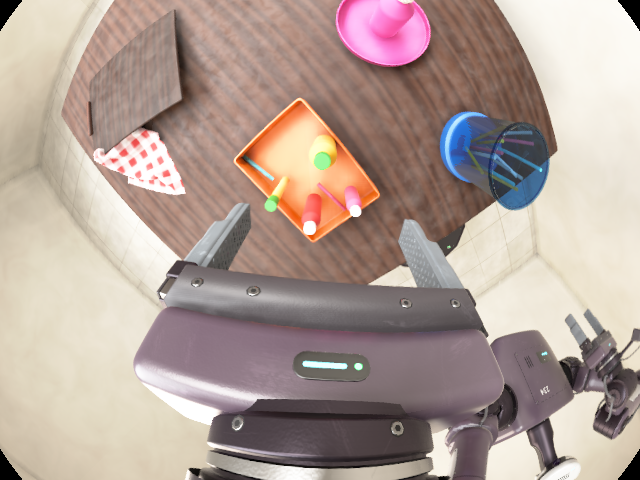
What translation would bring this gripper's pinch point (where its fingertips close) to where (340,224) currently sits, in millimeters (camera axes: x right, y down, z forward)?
(52, -31, 479)

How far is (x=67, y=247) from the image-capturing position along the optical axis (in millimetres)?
1355

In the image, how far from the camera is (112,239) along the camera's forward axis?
64.09 inches

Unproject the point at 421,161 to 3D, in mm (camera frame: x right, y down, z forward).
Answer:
(263, -204, 535)

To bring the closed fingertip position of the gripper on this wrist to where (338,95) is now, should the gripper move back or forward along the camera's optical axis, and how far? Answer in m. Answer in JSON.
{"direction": "forward", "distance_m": 0.299}

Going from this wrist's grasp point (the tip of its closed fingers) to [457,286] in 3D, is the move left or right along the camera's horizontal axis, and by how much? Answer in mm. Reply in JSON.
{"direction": "right", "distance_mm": 63}

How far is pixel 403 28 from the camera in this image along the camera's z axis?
35.3 cm

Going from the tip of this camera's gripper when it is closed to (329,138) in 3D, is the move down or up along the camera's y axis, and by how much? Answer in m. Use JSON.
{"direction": "up", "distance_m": 0.205}

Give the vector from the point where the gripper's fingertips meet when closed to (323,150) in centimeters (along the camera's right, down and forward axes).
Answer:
(0.1, -14.1, 21.1)

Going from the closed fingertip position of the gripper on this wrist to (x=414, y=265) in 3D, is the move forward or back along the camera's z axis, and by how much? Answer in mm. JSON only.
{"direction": "back", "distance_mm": 30}

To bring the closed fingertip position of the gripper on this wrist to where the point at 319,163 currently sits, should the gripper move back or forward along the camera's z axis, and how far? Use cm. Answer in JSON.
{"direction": "forward", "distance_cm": 19.2}

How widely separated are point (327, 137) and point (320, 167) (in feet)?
0.486

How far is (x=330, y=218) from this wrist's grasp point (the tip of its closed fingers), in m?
0.467

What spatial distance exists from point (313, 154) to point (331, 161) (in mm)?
34

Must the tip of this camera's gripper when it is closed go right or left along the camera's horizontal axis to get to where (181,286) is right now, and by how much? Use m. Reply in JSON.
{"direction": "left", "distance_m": 0.052}

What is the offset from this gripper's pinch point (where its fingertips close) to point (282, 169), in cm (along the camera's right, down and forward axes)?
(-10.0, -16.6, 39.7)

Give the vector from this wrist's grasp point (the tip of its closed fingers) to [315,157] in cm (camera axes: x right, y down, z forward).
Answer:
(-1.2, -11.9, 18.7)

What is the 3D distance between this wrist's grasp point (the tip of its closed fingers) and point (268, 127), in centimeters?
40.8

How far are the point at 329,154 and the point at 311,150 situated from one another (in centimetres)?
3.7

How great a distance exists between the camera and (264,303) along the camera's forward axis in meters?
0.067
